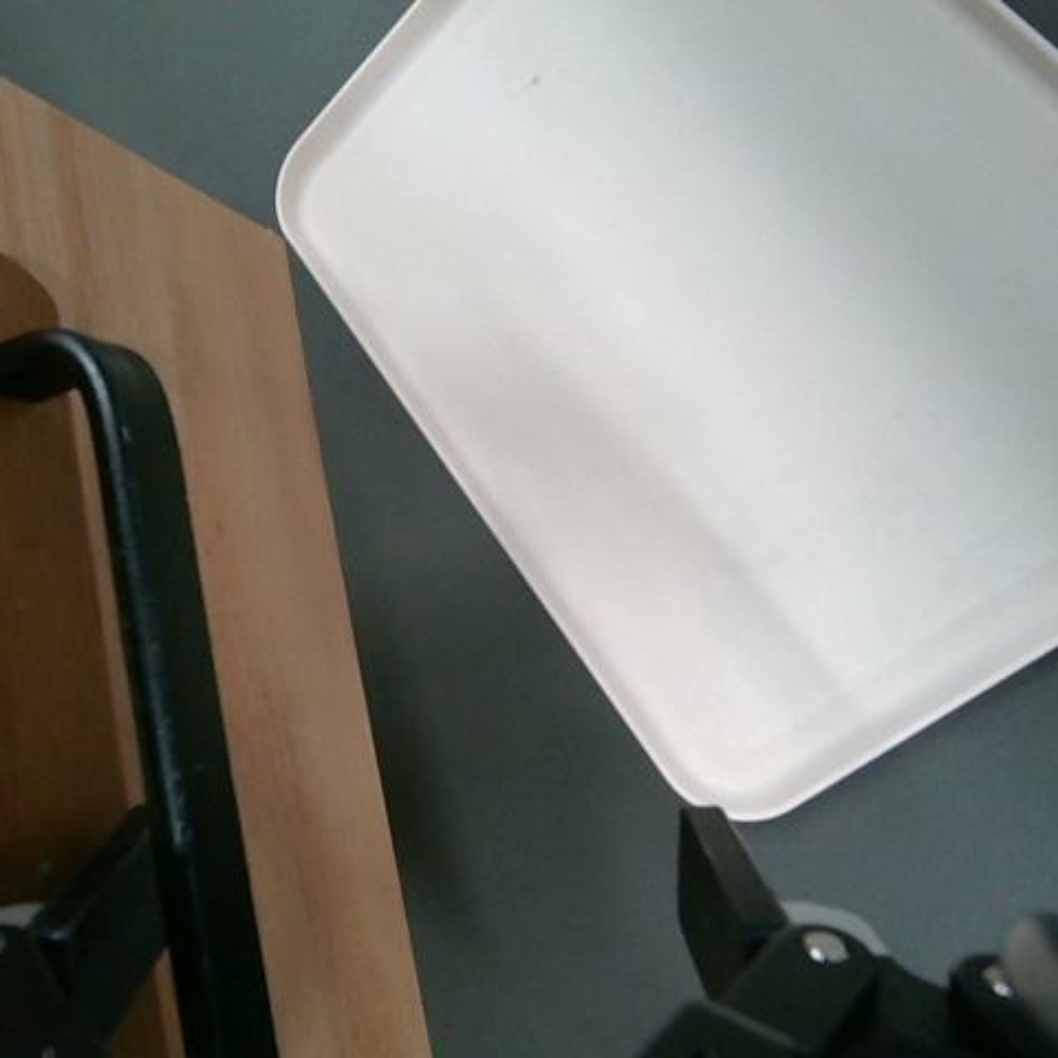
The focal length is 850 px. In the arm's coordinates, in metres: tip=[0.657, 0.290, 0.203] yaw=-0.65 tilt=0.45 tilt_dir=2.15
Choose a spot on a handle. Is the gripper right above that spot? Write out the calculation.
Handle: at (201, 858)
Spot straight below the gripper: (675, 663)
Offset right in the picture ≈ -0.011 m
Offset up in the picture ≈ 0.007 m (measured in the arm's xy plane; from this camera angle, the point appears below the landing spot)
Picture right, in the arm's axes = (cos(yaw), sin(yaw)) = (cos(-0.65), sin(-0.65)) = (0.796, -0.605)
Picture up, in the arm's axes = (-sin(yaw), cos(yaw)) = (0.605, 0.796)
Move = offset right × picture right + offset up × picture up = -0.011 × (0.796, -0.605) + 0.007 × (0.605, 0.796) = (-0.005, 0.012) m
Target = tip + move = (0.657, 0.290) + (-0.005, 0.012) = (0.652, 0.302) m
Length of the move = √((-0.005)² + 0.012²) = 0.013 m
Lined up (within 0.02 m)? 0.013 < 0.02, so yes
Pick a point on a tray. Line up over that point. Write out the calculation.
Tray: at (763, 307)
Spot straight below the gripper: (675, 663)
Offset right in the picture ≈ 0.038 m
Offset up in the picture ≈ 0.145 m
Picture right, in the arm's axes = (cos(yaw), sin(yaw)) = (cos(-0.65), sin(-0.65)) = (0.796, -0.605)
Picture up, in the arm's axes = (-sin(yaw), cos(yaw)) = (0.605, 0.796)
Move = offset right × picture right + offset up × picture up = 0.038 × (0.796, -0.605) + 0.145 × (0.605, 0.796) = (0.118, 0.092) m
Target = tip + move = (0.657, 0.290) + (0.118, 0.092) = (0.775, 0.382) m
Length of the move = √(0.118² + 0.092²) = 0.150 m
Lined up already (within 0.02 m)? 0.150 ≥ 0.02, so no
